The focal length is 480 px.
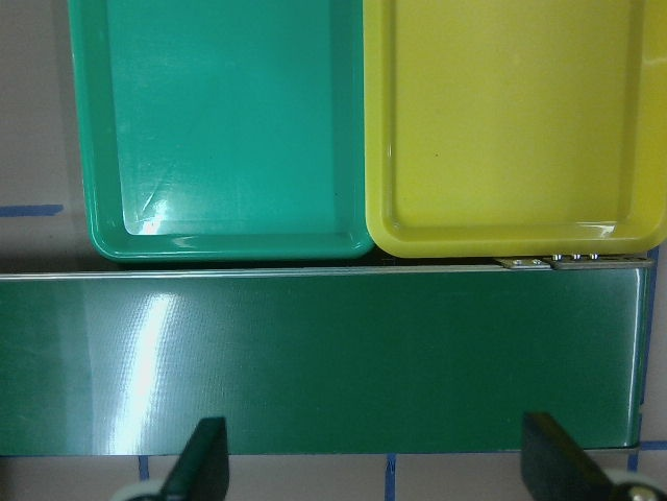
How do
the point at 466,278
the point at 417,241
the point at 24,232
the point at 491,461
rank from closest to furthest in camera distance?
the point at 466,278 → the point at 417,241 → the point at 24,232 → the point at 491,461

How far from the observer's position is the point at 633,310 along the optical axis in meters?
0.38

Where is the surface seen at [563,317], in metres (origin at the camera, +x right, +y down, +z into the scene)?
(0.179, 0.053, 0.380)

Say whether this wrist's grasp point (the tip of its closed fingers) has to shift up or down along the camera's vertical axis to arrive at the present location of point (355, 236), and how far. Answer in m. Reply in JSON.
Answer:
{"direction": "up", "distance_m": 0.070}

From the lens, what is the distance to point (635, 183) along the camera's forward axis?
0.42m

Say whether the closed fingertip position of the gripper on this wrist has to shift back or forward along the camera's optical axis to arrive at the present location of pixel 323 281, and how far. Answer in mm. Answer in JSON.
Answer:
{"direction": "forward", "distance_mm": 217}

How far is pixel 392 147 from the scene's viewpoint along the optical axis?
42.6 cm

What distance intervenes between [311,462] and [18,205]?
368mm

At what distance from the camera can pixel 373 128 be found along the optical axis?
1.305ft

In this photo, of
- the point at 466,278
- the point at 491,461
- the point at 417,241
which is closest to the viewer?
the point at 466,278

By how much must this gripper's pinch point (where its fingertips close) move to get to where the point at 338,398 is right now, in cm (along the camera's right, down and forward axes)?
(-1.0, 6.2, 23.2)

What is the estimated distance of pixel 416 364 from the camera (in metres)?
0.39

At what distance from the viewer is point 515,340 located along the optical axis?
0.38 metres

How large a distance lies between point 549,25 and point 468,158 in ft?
0.42

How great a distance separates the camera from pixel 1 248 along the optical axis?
1.470ft

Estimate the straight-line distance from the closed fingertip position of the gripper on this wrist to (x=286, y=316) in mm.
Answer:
228

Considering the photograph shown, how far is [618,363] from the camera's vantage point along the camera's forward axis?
0.39 m

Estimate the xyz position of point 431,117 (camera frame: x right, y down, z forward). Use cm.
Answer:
(8.4, -11.6, 42.2)

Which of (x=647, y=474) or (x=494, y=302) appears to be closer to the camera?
(x=494, y=302)

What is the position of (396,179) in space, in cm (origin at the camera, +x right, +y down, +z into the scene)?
(5.4, -6.4, 43.1)

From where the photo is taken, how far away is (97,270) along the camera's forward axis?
0.45 metres

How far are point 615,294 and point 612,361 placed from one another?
55 millimetres

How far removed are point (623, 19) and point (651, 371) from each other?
32.0cm

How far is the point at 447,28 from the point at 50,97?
0.35 meters

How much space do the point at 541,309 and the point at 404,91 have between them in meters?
0.21

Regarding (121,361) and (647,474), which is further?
(647,474)

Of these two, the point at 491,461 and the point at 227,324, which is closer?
the point at 227,324
